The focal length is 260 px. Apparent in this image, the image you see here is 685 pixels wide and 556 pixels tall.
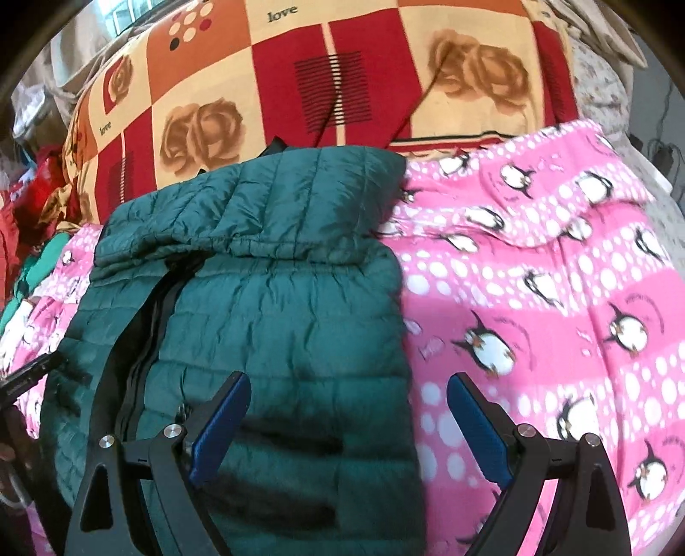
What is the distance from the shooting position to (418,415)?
0.507 feet

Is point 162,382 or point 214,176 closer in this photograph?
point 162,382

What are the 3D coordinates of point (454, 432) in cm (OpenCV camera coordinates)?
(7.0, 8.2, 14.4)

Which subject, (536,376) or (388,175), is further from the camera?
(388,175)

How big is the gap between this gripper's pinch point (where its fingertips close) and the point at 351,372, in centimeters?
2.8

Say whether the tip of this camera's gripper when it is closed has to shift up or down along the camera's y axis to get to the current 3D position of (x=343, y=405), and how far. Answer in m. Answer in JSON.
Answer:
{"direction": "down", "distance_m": 0.022}

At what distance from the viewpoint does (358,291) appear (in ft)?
0.65

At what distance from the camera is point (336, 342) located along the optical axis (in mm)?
171

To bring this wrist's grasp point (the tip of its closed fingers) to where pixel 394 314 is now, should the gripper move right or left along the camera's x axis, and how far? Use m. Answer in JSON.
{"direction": "right", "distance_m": 0.034}

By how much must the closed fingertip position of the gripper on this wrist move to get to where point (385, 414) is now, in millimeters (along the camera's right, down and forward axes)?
(22, 25, 9)

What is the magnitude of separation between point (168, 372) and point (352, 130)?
0.39 meters

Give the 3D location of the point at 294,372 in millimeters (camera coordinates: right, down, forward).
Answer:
(-32, 43, 161)

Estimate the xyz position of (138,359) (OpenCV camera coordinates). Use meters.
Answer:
(-0.183, 0.049, 0.177)

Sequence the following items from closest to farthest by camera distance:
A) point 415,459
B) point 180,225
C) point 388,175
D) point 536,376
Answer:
point 415,459 < point 536,376 < point 180,225 < point 388,175

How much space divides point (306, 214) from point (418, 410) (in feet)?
0.59

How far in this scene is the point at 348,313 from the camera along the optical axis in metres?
0.18

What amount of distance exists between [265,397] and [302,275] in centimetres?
10.4

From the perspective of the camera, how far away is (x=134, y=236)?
0.753 ft

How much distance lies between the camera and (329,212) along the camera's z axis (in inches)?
8.65

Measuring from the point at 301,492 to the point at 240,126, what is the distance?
48.3 centimetres

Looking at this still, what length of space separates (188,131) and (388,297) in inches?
18.70

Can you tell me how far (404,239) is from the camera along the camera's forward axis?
0.28 m

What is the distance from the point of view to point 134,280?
244 mm

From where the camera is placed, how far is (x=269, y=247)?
21.8cm

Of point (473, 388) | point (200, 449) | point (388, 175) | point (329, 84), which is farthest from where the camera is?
point (329, 84)

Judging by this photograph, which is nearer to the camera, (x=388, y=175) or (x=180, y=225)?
(x=180, y=225)
